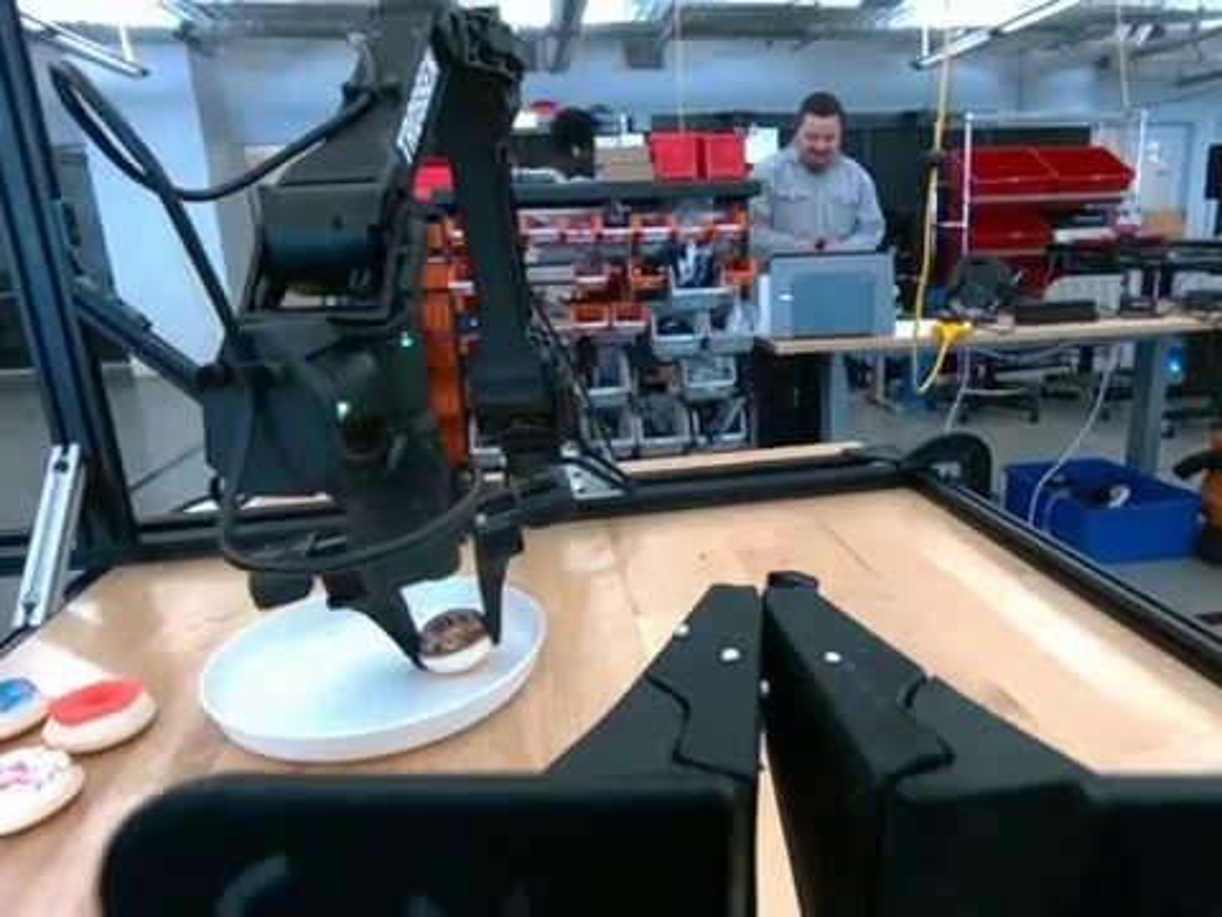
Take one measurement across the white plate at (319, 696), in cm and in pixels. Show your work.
Actual span ≈ 18.2 cm
Edge pixels: (199, 688), (532, 667)
Span in pixels = sqrt((532 - 199)^2 + (688 - 667)^2) = 334 px
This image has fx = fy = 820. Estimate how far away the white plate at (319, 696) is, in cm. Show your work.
Distance = focal length * actual span / span in pixels = 820 * 18.2 / 334 = 44.7 cm
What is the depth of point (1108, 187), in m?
3.25
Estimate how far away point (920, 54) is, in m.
4.91
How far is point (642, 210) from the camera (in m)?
2.42
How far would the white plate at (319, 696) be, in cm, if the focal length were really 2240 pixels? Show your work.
Distance = focal length * actual span / span in pixels = 2240 * 18.2 / 334 = 122.1 cm
